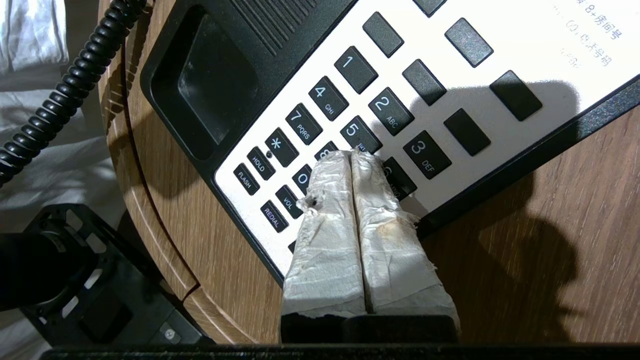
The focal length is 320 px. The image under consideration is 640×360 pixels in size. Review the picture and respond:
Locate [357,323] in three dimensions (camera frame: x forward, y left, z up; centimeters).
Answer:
(6.3, -0.7, -2.8)

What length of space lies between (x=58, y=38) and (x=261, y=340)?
0.330 meters

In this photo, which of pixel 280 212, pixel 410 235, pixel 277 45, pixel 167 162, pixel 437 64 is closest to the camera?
pixel 410 235

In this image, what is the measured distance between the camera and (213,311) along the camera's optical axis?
21.6cm

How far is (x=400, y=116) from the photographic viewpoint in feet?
0.373

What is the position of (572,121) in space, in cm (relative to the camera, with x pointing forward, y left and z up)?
(9.3, -7.4, 1.8)

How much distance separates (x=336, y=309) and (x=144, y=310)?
0.421 meters

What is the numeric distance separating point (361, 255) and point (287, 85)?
0.081 meters

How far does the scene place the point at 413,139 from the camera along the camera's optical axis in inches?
4.46

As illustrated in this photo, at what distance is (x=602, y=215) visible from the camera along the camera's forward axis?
0.133 meters

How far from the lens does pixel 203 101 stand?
0.557ft

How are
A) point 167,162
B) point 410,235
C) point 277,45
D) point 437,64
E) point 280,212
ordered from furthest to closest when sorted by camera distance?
point 167,162 → point 280,212 → point 277,45 → point 437,64 → point 410,235

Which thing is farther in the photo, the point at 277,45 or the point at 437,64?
the point at 277,45

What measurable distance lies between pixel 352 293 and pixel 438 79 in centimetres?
7.6

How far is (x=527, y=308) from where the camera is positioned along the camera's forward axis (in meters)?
0.149

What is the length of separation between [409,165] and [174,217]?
0.170 metres

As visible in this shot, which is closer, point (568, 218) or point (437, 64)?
point (437, 64)

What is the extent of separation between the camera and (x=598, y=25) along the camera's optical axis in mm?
86

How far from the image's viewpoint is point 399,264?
0.245 ft

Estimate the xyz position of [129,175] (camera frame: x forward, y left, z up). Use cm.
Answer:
(22.7, 13.5, 0.4)

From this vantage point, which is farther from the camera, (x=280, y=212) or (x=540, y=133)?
(x=280, y=212)

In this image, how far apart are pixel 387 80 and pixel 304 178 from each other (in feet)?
0.169

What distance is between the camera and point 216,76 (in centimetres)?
15.8
